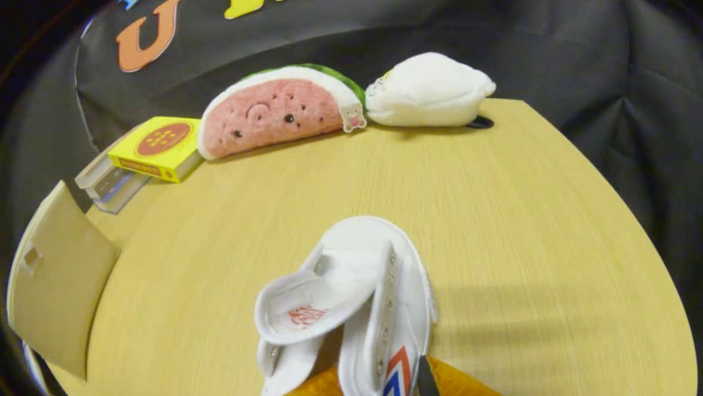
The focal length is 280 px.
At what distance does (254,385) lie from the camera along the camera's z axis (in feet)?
0.436

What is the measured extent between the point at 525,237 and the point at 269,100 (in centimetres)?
40.2

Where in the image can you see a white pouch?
(430, 91)

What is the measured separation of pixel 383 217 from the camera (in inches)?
10.08

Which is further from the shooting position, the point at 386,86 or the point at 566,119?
the point at 566,119

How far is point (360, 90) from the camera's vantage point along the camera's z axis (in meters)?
0.420

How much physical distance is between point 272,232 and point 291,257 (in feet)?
0.174

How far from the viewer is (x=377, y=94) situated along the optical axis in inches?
15.58

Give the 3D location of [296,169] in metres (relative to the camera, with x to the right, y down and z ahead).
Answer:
(-0.077, -0.046, 0.379)

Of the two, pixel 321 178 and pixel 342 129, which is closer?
pixel 321 178

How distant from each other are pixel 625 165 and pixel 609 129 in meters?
0.141

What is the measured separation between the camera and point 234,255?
0.260m

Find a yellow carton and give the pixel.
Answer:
(158, 148)

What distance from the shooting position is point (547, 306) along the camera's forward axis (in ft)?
0.433

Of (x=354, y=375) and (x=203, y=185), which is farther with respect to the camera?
(x=203, y=185)

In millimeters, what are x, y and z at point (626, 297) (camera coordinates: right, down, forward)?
(195, 73, 108)

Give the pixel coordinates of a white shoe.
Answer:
(349,311)

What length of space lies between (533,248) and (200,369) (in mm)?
291

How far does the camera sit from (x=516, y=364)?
10.6 cm

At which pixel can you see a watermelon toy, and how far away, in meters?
(272, 110), 0.401 meters

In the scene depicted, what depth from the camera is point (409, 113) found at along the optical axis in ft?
1.232
